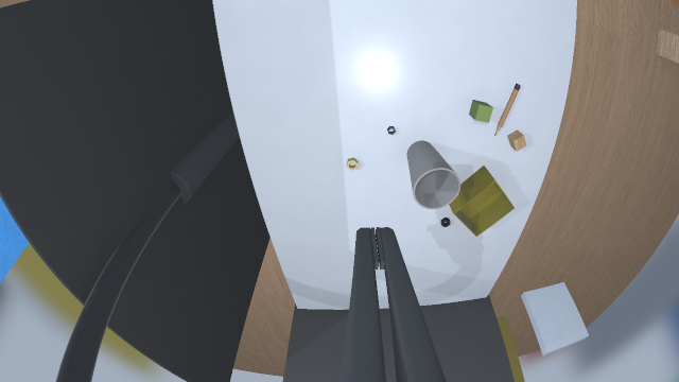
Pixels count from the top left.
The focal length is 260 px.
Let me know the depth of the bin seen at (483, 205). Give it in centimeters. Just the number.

51.8

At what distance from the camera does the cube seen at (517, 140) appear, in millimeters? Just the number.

401

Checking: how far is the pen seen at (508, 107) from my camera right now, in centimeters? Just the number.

38.3

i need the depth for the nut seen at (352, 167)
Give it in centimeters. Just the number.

47.6

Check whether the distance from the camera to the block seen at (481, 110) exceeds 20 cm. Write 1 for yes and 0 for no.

1

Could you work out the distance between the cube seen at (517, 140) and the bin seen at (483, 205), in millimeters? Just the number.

171

